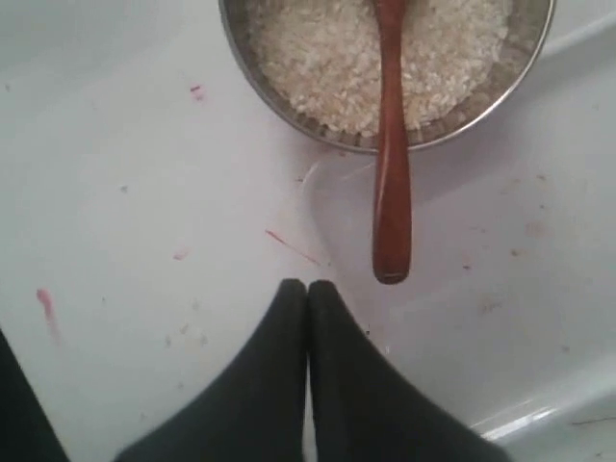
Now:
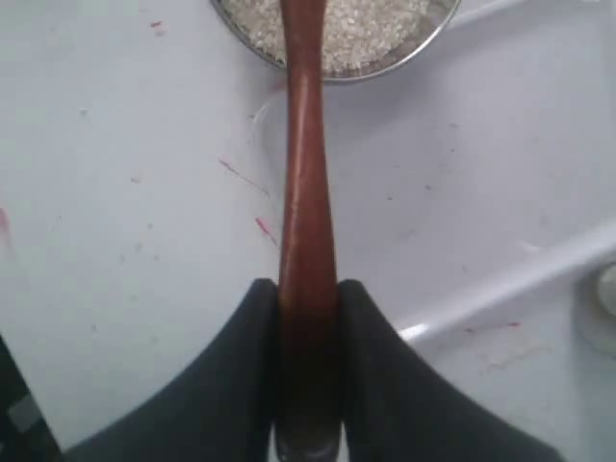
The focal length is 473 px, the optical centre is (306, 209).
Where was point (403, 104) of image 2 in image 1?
[479, 155]
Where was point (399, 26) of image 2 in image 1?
[466, 77]
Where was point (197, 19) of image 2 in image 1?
[238, 80]
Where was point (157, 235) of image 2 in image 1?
[202, 315]
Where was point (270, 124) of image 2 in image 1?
[322, 188]
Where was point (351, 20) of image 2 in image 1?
[407, 75]
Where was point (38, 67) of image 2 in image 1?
[78, 145]
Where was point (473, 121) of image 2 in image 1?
[569, 170]
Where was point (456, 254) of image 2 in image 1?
[555, 331]
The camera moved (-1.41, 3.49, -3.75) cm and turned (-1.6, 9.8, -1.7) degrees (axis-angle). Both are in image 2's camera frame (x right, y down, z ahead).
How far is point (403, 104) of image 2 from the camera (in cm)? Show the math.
Match in image 1: (479, 155)
Lens distortion: small
With the camera's turn undone = (479, 155) rotated by (1.6, -9.8, 1.7) degrees = (394, 148)
Shift in y = 148 - 104 = 44 px
Pixels from centre = 148 - 209 = -61 px
Depth = (focal length * move down - pixels from centre * move ahead) / shift = (473 * 3.49 - (-61) * (-3.75)) / 44 = (1650.77 - 228.75) / 44 = 1422.02 / 44 = 32.3 cm
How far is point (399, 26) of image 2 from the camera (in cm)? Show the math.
Match in image 1: (466, 77)
Lens distortion: small
With the camera's turn undone = (466, 77) rotated by (1.6, -9.8, 1.7) degrees = (385, 72)
Shift in y = 72 - 26 = 46 px
Pixels from centre = 72 - 209 = -137 px
Depth = (focal length * move down - pixels from centre * move ahead) / shift = (473 * 3.49 - (-137) * (-3.75)) / 46 = (1650.77 - 513.75) / 46 = 1137.02 / 46 = 24.7 cm
